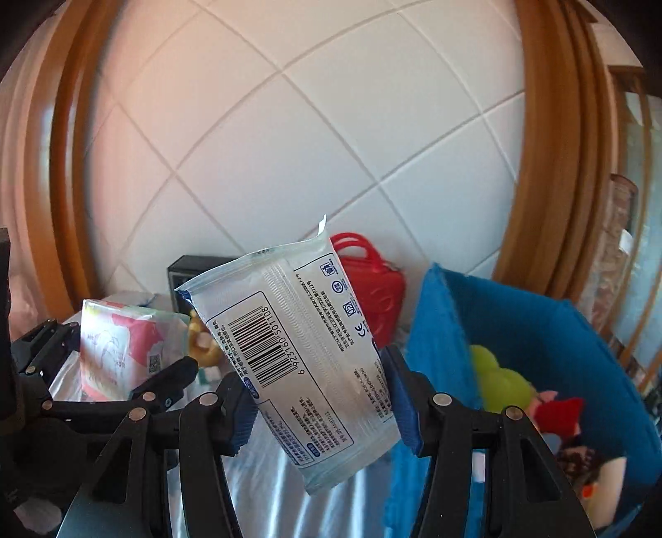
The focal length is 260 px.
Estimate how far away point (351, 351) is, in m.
0.102
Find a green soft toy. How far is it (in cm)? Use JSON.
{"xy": [501, 383], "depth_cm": 32.8}
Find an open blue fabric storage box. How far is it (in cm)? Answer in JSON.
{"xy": [538, 323], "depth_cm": 46.0}
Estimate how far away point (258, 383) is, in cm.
9.1
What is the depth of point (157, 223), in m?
0.662
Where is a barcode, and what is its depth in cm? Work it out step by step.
Position in the image: (262, 347)
Endpoints: (244, 314), (278, 379)
Span in the image = sqrt((278 - 244)^2 + (379 - 314)^2) = 73 px
Actual span: about 2.9 cm
Depth = focal length * actual span / span in the image = 260 * 2.9 / 73 = 10.3 cm
